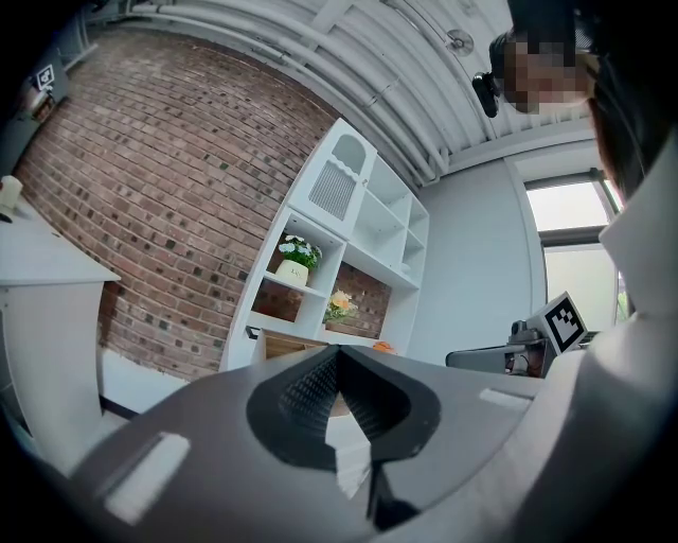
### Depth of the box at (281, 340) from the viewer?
Roughly 320 mm from the viewpoint.

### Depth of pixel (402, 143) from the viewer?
Roughly 1282 mm from the viewpoint.

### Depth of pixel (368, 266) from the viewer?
Roughly 950 mm from the viewpoint.

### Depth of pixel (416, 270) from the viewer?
Roughly 1113 mm from the viewpoint.

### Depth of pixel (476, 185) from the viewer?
Roughly 1266 mm from the viewpoint.

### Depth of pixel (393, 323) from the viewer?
Roughly 1111 mm from the viewpoint.

